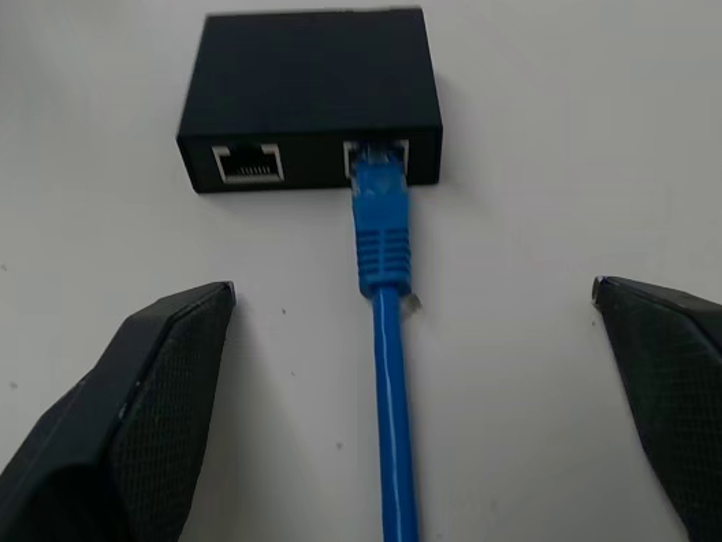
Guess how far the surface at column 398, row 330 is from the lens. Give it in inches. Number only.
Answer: 3.7
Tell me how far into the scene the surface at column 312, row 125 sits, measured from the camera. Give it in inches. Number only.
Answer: 4.2
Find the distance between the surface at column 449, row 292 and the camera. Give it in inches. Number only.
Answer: 4.1
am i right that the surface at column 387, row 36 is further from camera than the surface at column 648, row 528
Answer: Yes
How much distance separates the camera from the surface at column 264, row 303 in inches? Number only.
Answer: 4.1
